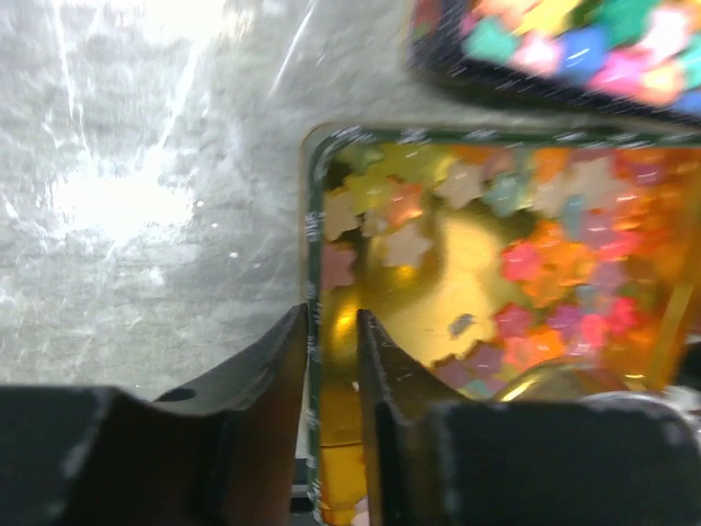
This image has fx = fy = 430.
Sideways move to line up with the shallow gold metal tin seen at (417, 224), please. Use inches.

right by 1.4

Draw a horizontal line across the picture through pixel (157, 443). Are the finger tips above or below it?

above

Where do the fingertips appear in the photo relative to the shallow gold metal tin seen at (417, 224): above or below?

below

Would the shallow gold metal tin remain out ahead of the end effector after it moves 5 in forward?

nope

